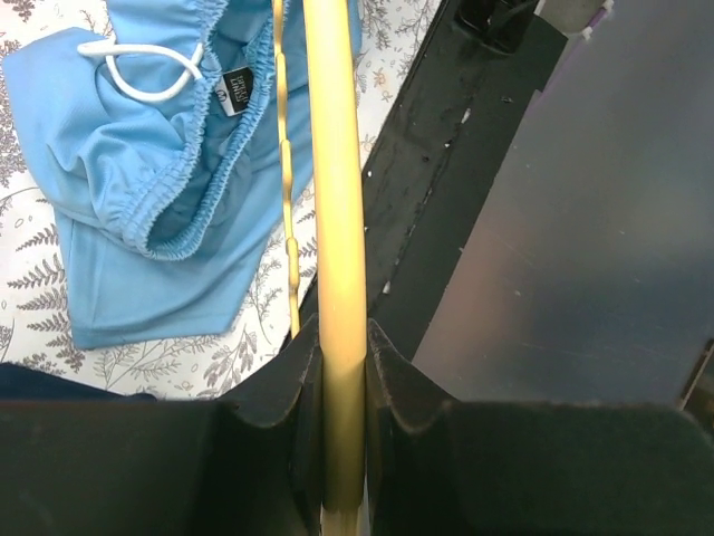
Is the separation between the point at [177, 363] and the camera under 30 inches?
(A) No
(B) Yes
(B)
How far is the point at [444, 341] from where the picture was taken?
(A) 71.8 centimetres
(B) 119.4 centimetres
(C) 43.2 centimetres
(C)
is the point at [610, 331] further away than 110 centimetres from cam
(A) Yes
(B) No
(B)
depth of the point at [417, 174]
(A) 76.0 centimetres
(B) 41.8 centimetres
(B)
